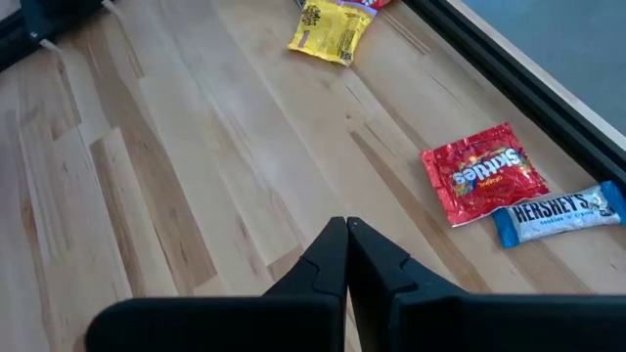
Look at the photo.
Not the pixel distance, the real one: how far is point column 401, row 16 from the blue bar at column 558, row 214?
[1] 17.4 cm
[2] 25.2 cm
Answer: [2] 25.2 cm
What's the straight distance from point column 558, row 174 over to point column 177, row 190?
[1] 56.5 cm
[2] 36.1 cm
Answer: [2] 36.1 cm
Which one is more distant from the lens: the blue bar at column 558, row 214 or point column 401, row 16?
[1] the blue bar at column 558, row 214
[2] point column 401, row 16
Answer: [2] point column 401, row 16
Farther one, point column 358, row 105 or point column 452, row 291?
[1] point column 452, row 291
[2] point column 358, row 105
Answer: [2] point column 358, row 105
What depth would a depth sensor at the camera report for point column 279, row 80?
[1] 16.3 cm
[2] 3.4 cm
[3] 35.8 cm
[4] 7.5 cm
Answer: [3] 35.8 cm
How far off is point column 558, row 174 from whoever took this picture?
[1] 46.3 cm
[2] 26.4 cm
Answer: [2] 26.4 cm
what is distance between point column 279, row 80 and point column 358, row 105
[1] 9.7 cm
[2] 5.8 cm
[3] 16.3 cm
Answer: [1] 9.7 cm
